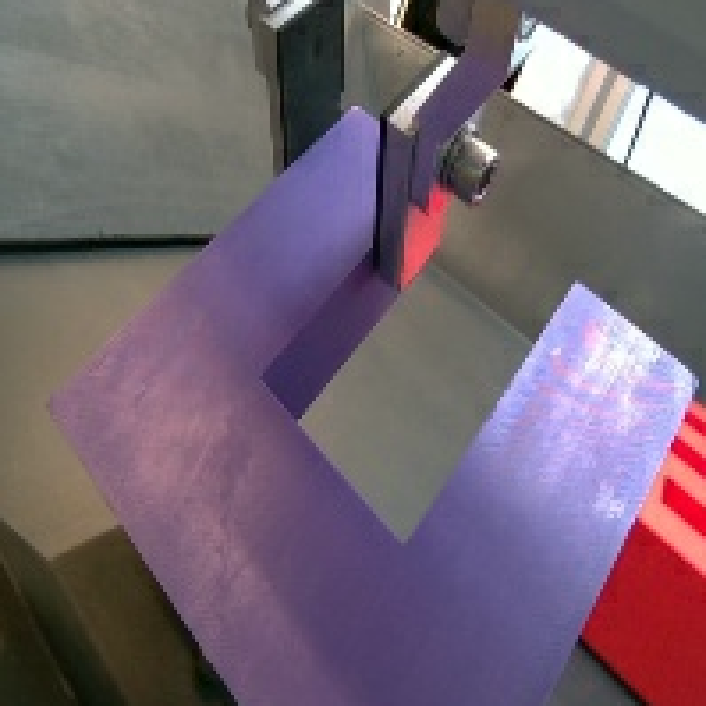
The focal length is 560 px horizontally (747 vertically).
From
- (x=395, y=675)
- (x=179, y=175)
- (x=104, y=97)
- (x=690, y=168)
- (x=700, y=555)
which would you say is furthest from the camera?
(x=690, y=168)

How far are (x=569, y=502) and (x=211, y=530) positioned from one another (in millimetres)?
96

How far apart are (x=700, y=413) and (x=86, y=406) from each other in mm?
405

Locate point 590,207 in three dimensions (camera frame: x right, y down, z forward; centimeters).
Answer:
(21.9, -10.1, 51.7)

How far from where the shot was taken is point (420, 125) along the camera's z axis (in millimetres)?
157

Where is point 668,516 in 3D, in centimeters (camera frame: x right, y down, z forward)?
(13.8, 5.4, 25.1)

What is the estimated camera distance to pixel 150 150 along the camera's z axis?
0.34 m

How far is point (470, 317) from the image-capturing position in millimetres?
518

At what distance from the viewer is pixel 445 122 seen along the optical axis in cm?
15.7

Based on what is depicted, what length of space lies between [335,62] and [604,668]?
224 mm

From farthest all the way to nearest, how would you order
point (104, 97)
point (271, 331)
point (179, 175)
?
point (179, 175) > point (104, 97) > point (271, 331)

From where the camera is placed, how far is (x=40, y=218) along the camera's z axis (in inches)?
10.78

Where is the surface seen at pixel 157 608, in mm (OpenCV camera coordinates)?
(-58, 57, 163)

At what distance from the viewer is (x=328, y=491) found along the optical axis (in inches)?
6.05

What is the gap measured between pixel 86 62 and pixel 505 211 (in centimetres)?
38.9

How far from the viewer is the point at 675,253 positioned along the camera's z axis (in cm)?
49.1

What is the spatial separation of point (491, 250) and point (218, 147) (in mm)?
289

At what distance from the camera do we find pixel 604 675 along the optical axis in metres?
0.25

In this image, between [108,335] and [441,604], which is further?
[108,335]

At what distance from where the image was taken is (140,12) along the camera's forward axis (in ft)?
1.15

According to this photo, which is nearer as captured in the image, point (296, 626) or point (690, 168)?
point (296, 626)

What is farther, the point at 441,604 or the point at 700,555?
the point at 700,555

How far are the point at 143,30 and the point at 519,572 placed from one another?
34.1 centimetres
